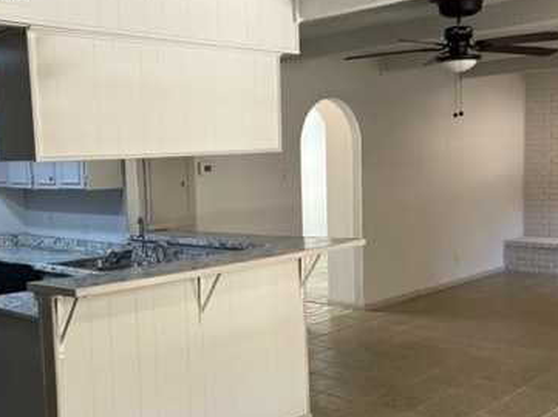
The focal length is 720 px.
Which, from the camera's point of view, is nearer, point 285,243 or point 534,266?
point 285,243

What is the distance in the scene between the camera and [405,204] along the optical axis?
7.59m

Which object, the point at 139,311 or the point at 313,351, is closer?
the point at 139,311

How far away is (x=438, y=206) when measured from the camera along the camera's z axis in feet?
26.5

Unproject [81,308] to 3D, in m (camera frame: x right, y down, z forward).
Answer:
(-0.83, 0.42, 2.95)

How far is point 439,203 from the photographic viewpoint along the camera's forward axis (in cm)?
809

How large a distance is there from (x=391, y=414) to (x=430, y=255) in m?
3.94

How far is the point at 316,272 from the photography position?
30.7ft

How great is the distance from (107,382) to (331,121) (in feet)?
15.1

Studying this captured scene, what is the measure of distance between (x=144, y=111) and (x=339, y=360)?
2750 millimetres

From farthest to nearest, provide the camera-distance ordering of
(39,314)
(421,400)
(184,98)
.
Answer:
(421,400)
(184,98)
(39,314)

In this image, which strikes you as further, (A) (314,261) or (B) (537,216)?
(B) (537,216)

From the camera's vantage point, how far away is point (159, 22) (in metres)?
3.36

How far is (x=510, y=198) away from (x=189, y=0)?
6802 mm

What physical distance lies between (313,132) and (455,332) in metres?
4.91

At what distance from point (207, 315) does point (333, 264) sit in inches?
154

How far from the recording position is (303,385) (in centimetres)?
407

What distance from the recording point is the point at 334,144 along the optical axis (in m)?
7.21

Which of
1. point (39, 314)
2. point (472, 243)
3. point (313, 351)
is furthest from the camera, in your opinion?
point (472, 243)

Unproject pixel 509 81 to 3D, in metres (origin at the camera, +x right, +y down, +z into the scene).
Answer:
(2.75, -1.53, 9.08)

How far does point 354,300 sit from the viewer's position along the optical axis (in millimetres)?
7155

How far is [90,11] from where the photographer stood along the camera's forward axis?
3.06m

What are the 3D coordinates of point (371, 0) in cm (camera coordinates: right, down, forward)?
(46, -105, 376)
